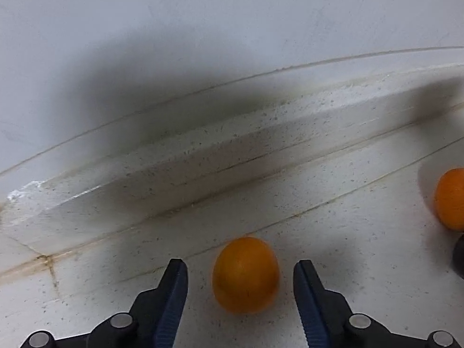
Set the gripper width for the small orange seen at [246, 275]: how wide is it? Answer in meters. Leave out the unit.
0.029

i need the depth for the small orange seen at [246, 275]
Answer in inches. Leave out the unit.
4.5

